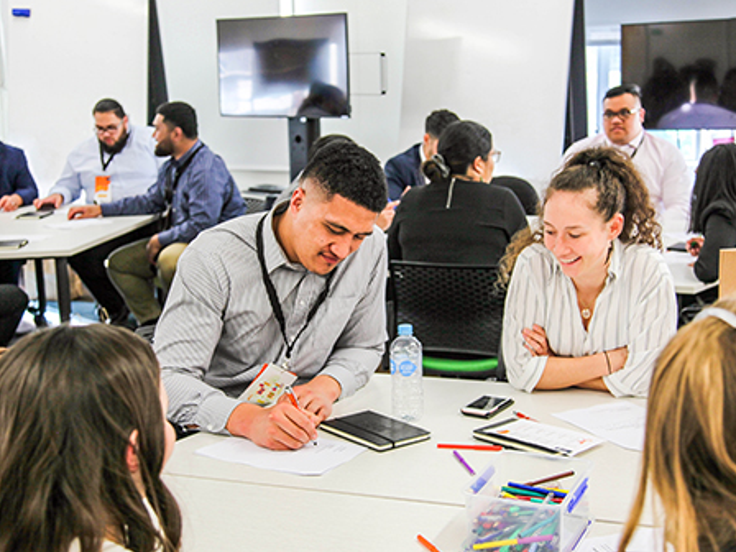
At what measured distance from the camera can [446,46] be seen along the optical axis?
6281mm

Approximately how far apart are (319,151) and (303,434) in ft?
2.46

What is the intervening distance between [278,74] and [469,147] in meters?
3.17

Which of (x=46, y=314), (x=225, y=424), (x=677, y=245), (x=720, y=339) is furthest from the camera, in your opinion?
(x=46, y=314)

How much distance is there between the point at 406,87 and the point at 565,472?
5200 mm

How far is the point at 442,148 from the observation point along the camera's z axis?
3680 millimetres

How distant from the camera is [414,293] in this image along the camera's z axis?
10.4 ft

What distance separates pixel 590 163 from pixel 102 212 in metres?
3.74

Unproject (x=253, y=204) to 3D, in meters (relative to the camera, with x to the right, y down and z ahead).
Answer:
(-0.79, -0.50, 5.84)

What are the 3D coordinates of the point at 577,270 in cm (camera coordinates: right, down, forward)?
(57, -2, 231)

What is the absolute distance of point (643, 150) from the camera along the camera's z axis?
5.31 metres

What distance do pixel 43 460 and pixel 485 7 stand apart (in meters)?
5.68

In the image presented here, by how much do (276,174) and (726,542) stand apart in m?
6.39

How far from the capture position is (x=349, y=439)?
6.43 feet

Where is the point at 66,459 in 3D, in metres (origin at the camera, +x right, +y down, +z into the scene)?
(-0.36, 0.22, 1.01)

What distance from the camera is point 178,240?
203 inches

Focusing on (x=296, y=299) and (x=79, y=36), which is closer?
(x=296, y=299)

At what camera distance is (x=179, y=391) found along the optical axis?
2.05m

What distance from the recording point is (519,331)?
7.83ft

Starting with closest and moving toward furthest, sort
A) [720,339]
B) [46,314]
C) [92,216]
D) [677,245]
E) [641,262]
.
[720,339] → [641,262] → [677,245] → [92,216] → [46,314]

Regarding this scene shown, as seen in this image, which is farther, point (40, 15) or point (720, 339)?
point (40, 15)

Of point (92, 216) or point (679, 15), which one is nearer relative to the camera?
point (92, 216)

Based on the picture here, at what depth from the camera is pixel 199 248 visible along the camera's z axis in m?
2.19
